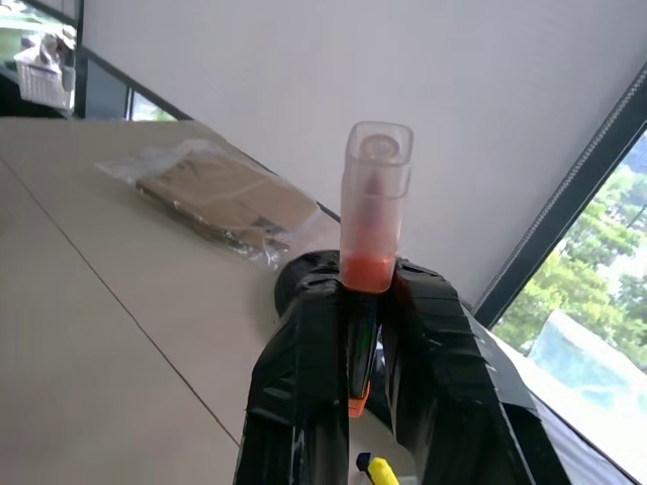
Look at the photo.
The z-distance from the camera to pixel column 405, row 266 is 8.8 cm.
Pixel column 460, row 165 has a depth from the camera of 65.8 cm.
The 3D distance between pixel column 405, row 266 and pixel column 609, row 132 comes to 59.4 cm.
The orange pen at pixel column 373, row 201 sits 7.5 cm from the camera.
